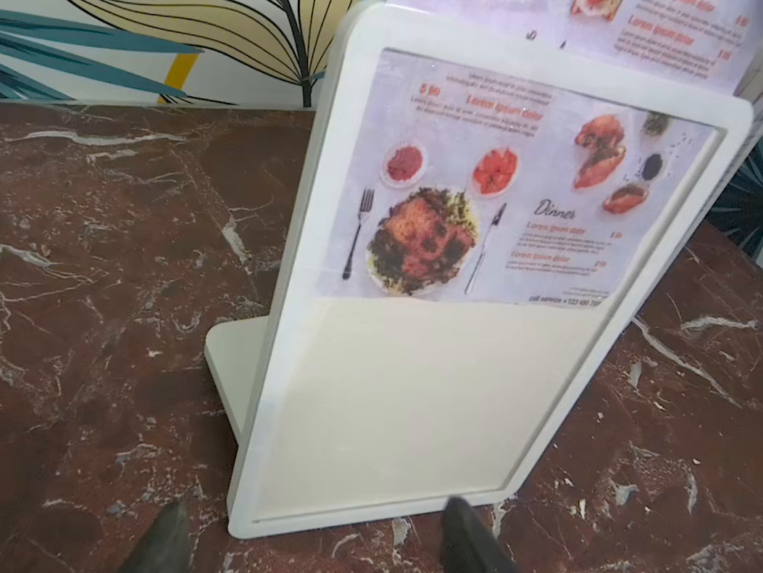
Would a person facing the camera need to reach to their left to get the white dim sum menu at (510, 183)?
yes
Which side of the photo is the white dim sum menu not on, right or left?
left
